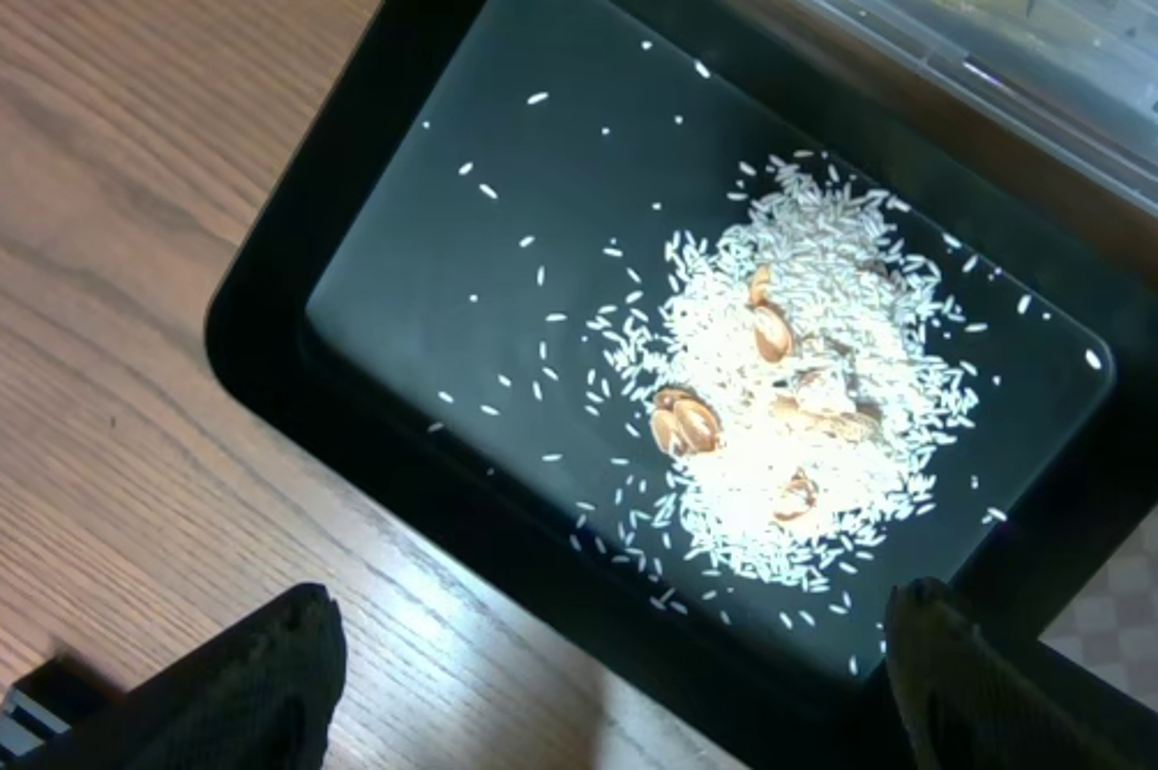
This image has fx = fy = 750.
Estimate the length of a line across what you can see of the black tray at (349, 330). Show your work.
Actual size ≈ 27.1 cm
Edges: (329, 105), (1063, 605)
Size in the image = √((1063 - 329)² + (605 - 105)²) = 888 px
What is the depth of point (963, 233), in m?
0.243
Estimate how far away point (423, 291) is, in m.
0.275
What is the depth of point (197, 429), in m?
0.298
